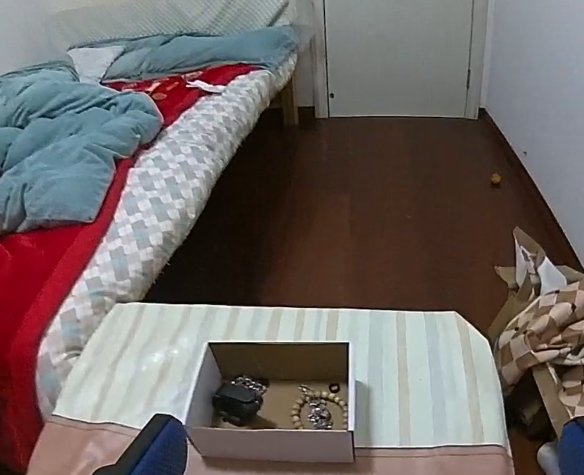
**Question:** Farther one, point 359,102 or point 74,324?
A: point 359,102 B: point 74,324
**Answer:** A

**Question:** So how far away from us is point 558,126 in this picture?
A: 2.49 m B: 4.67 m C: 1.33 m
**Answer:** C

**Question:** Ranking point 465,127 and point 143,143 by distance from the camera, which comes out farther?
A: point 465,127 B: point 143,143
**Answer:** A

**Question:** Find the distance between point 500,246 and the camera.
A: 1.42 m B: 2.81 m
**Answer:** A

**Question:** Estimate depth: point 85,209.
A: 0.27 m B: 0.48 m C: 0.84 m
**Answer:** C

